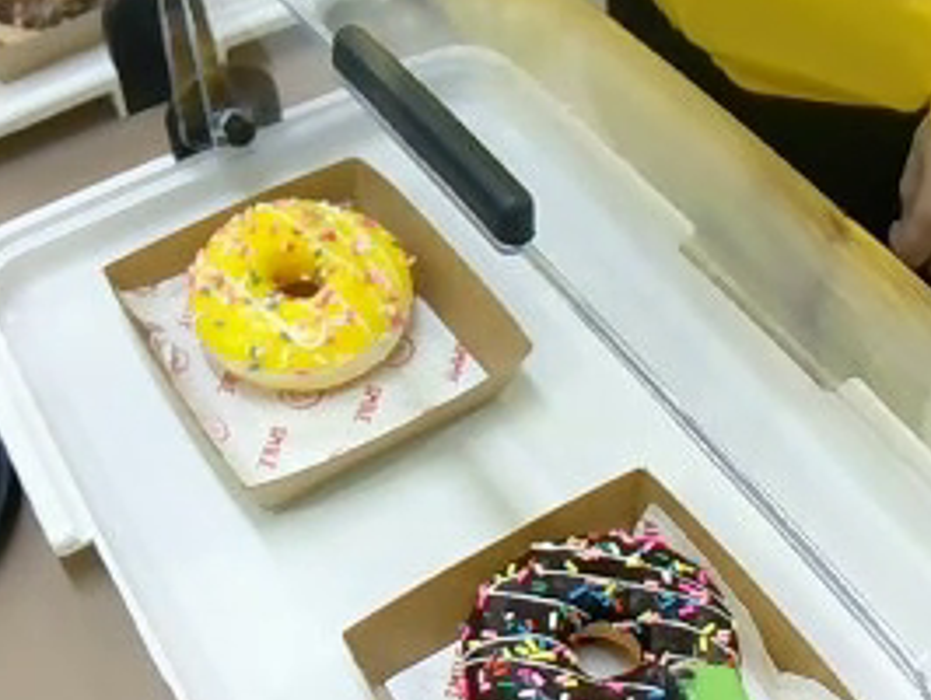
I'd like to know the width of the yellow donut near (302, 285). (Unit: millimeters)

Approximately 91 millimeters

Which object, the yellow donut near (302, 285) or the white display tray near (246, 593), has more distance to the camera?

The yellow donut

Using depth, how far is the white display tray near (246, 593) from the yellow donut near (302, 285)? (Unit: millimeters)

Approximately 136 millimeters

